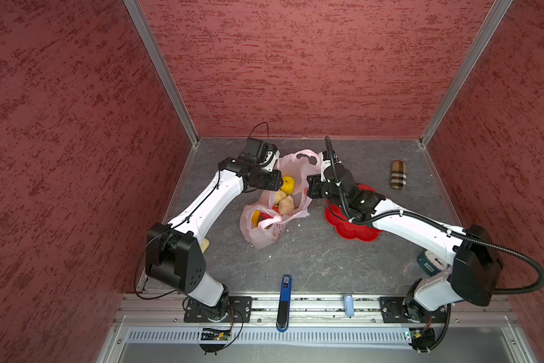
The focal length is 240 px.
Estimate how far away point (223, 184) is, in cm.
54.4
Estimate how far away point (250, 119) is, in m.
1.178
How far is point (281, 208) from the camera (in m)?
0.935
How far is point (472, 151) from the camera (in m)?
0.939
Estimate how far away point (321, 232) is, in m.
0.923
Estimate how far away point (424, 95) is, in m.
1.078
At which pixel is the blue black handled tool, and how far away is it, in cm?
(287, 279), 78.1 cm
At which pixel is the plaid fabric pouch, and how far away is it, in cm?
(399, 176), 105.6 cm
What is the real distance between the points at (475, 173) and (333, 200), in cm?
64.2
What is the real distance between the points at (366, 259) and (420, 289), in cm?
24.1
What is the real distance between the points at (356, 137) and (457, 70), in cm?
51.2
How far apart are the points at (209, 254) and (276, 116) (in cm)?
66.3
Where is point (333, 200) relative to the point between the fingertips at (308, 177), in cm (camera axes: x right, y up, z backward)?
6.3, -5.2, 15.5
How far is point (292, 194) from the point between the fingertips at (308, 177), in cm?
21.9
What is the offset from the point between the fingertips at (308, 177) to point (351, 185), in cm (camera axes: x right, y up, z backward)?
10.5, -0.6, 20.0
